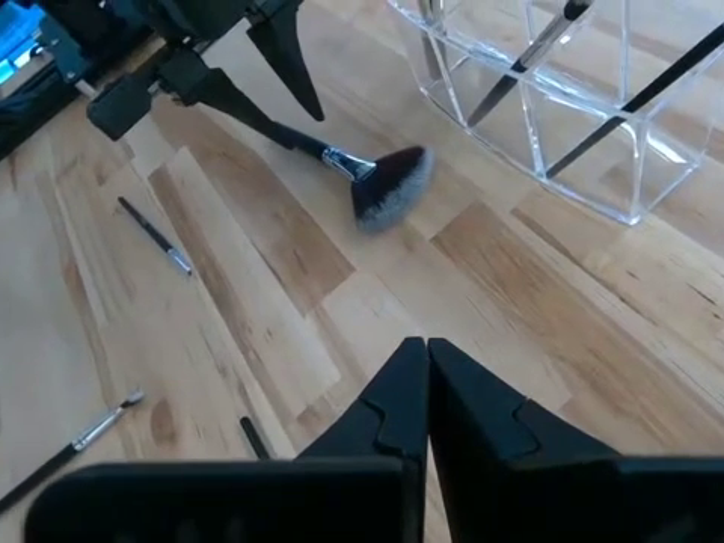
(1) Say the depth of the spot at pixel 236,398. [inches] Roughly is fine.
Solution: 12 inches
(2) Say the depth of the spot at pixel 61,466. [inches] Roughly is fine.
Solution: 13 inches
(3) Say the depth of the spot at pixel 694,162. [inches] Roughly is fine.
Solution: 10 inches
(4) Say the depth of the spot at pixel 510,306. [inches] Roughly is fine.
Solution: 10 inches
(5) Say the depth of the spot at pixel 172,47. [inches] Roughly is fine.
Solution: 11 inches
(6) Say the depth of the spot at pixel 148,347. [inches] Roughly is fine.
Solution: 13 inches
